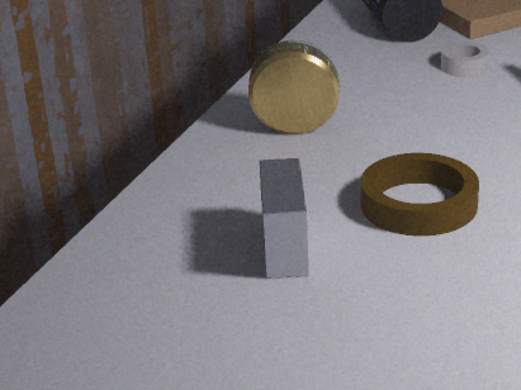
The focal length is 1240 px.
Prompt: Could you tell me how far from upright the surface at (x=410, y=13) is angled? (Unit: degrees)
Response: 0 degrees.

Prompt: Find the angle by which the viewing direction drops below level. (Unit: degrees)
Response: 30 degrees.

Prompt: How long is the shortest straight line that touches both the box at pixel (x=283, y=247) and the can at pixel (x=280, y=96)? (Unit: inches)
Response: 6 inches.

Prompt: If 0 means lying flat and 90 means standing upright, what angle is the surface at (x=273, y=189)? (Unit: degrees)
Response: 0 degrees.

